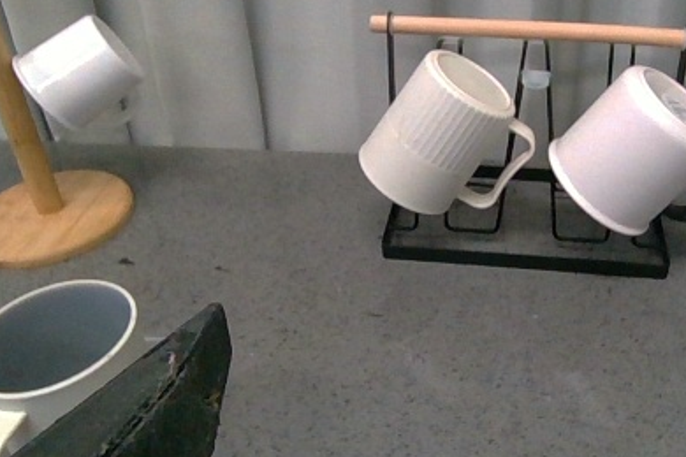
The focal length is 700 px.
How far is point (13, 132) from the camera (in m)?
0.551
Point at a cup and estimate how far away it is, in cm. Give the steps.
Location: (451, 111)
Edges: (406, 208), (495, 81)
Apparent size = sqrt((495 - 406)**2 + (208 - 81)**2) = 155 px
Actual size ~ 11.4 cm
Depth = focal length * actual size / apparent size = 700 * 11.4 / 155 = 51.5 cm
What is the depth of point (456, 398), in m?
0.441
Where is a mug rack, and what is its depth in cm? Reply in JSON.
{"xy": [537, 227], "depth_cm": 59.3}
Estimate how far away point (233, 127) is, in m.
0.708
